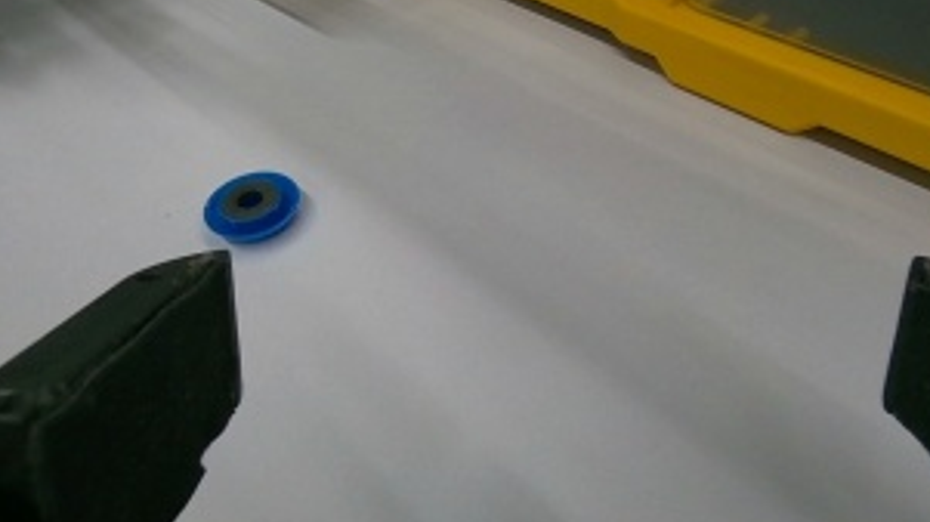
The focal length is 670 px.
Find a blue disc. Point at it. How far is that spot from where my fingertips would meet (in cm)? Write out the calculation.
Where the fingertips would meet: pixel (546, 261), depth ≈ 11.2 cm
Blue disc: pixel (251, 211), depth ≈ 20.6 cm
Forward = object depth - fingertip depth = 20.6 - 11.2 = 9.4 cm
Right of the fingertips ≈ -8.3 cm
Down from the fingertips ≈ -1.0 cm
Straight-line distance = √(forward² + right² + down²) = √(9.4² + (-8.3)² + (-1.0)²) = 12.6 cm
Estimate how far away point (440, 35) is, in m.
0.287
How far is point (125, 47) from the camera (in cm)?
29.2
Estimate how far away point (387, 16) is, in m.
0.300
